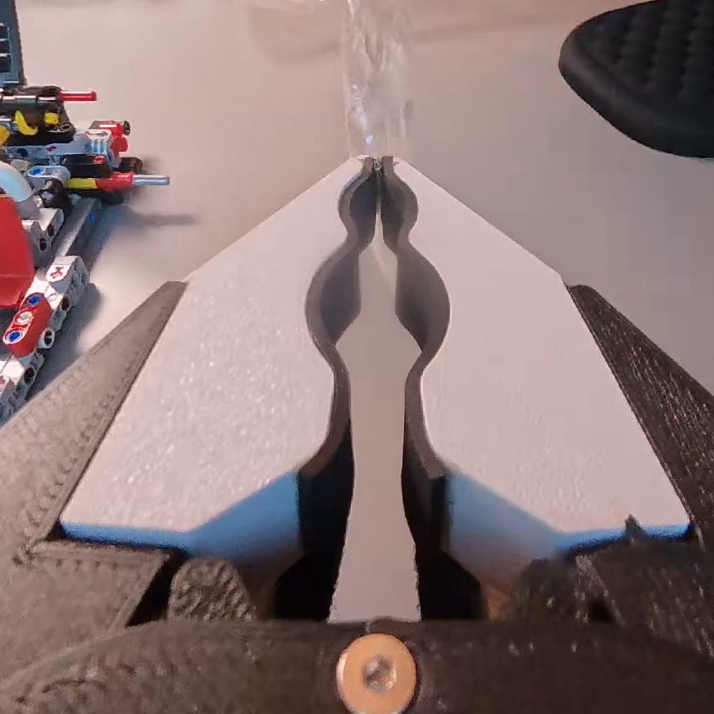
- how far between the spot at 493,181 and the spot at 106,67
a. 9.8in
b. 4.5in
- a
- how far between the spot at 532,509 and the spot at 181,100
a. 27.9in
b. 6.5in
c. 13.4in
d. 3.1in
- c
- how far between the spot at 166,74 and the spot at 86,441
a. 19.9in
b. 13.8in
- b
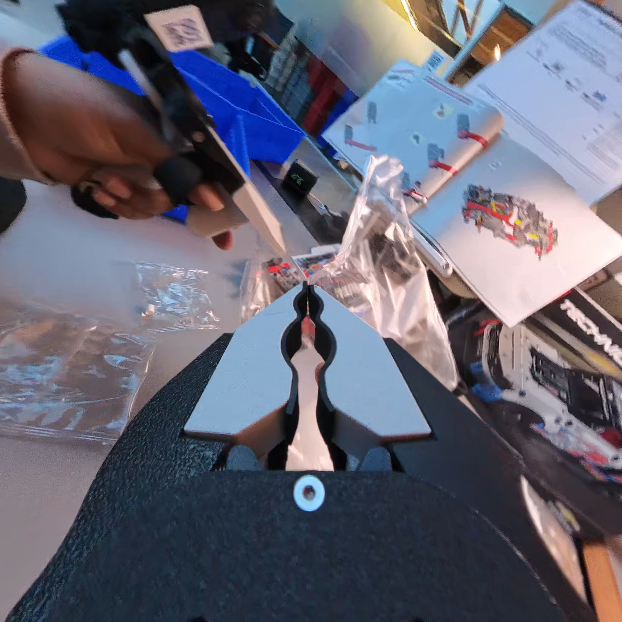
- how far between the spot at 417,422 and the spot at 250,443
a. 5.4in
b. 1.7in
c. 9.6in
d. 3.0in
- b
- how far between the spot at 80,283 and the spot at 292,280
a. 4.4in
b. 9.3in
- b
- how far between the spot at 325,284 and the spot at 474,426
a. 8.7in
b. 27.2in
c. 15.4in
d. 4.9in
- d
